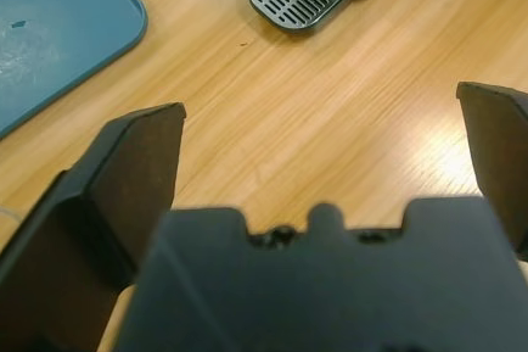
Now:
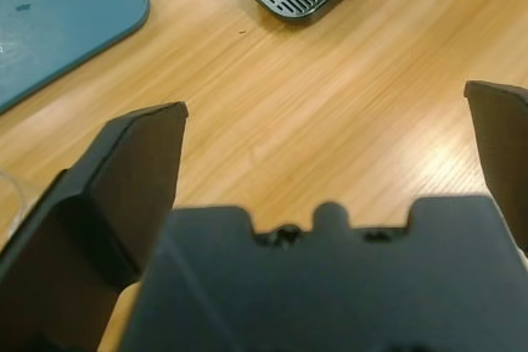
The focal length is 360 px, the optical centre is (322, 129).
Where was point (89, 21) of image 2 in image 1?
[86, 36]
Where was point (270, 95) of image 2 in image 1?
[275, 110]
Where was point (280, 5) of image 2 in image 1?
[282, 16]
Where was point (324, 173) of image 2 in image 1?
[332, 191]
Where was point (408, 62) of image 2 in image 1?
[416, 72]
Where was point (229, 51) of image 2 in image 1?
[231, 65]
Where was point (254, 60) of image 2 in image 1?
[258, 73]
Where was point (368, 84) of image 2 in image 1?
[375, 96]
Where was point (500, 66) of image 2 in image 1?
[512, 73]
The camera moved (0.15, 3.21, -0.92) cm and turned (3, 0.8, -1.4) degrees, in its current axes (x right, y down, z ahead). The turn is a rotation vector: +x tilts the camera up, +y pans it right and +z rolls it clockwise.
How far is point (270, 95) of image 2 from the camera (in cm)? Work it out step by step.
Same point in image 1: (275, 110)
Lens distortion: small
Without the rotation = (275, 110) rotated by (-3, -0.8, 1.4) degrees = (270, 128)
Parallax in y = 128 − 95 = 33 px
Pixels from centre = 128 − 129 = -1 px
Depth = (focal length × move down − pixels from centre × move ahead) / parallax = (360 × 3.21 − (-1) × (-0.92)) / 33 = (1155.6 − 0.92) / 33 = 1154.68 / 33 = 35.0 cm
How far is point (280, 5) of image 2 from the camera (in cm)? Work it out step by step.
Same point in image 1: (282, 16)
Lens distortion: small
Without the rotation = (282, 16) rotated by (-3, -0.8, 1.4) degrees = (280, 35)
Parallax in y = 35 − 5 = 30 px
Pixels from centre = 35 − 129 = -94 px
Depth = (focal length × move down − pixels from centre × move ahead) / parallax = (360 × 3.21 − (-94) × (-0.92)) / 30 = (1155.6 − 86.48) / 30 = 1069.12 / 30 = 35.6 cm
